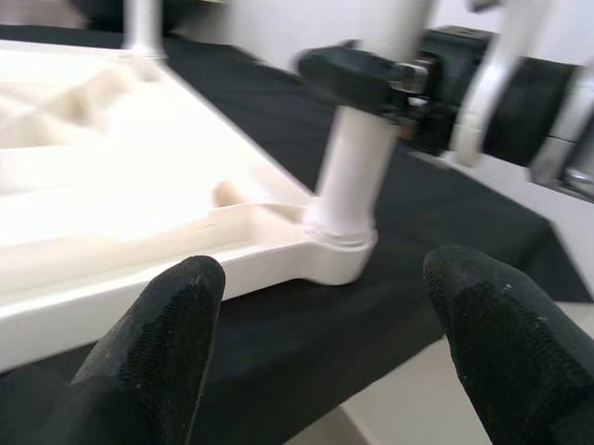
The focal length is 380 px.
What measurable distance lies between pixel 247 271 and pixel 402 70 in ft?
0.48

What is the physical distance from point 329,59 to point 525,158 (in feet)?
0.36

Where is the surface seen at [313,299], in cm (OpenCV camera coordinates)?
(1.0, 5.3, 26.8)

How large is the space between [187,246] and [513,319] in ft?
0.72

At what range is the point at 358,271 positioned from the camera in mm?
287

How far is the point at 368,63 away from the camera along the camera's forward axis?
19.3 cm

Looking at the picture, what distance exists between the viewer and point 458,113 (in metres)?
0.18

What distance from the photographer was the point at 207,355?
3.37 inches

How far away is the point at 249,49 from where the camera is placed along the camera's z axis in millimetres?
839

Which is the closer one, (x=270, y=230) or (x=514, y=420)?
(x=514, y=420)

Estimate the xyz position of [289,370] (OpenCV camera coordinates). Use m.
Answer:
(-0.007, 0.091, 0.237)

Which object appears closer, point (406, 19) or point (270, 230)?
point (406, 19)

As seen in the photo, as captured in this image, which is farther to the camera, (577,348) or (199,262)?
(199,262)

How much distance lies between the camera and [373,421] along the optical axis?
31.68 inches

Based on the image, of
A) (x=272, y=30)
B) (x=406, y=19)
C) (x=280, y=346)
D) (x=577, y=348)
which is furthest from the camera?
(x=272, y=30)

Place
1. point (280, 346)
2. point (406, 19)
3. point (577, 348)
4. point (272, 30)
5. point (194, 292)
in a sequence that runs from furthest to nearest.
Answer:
point (272, 30) > point (280, 346) > point (406, 19) > point (194, 292) > point (577, 348)

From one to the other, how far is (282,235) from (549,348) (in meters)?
0.22

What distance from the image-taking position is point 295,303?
0.856 ft

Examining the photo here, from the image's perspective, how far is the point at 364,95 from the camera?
198 millimetres

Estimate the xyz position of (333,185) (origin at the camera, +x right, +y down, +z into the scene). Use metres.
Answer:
(0.023, -0.026, 0.252)

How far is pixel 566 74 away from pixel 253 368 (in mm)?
213

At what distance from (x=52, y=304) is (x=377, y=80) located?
0.628 feet

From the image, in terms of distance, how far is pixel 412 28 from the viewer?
0.619 ft
